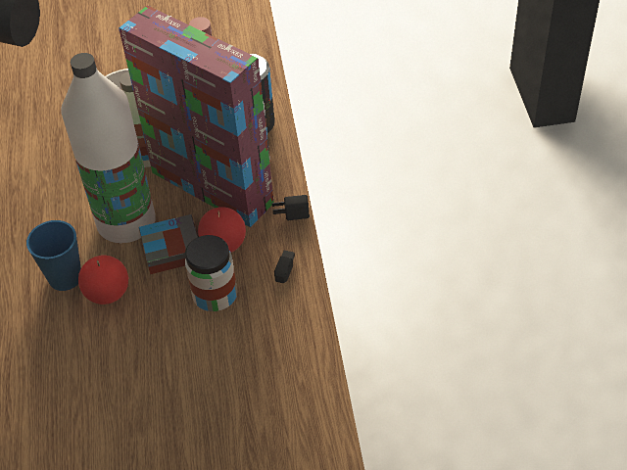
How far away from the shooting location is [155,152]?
1.61m

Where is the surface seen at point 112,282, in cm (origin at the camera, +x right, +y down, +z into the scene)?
(-27.2, 6.4, 147.1)

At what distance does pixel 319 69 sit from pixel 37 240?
1.68m

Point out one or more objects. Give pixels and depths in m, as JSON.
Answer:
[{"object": "bottle", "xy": [107, 153], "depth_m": 1.437}, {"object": "plug", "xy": [284, 266], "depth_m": 1.515}]

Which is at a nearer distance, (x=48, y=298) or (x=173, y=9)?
(x=48, y=298)

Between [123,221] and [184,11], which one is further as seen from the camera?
[184,11]

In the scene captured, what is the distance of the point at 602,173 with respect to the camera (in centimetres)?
277.1

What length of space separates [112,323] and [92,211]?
17.2 cm

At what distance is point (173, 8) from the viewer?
1914mm

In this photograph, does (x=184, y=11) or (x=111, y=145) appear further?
(x=184, y=11)

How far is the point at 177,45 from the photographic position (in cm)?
141.6

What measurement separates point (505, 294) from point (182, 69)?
1337 mm

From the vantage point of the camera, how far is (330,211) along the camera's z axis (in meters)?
2.73

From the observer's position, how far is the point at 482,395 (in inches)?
93.63

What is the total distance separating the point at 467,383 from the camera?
2.40 meters

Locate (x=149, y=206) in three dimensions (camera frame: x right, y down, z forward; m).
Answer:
(-0.236, -0.042, 1.568)

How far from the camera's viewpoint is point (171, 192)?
1639 millimetres

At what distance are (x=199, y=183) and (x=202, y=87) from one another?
21.5 centimetres
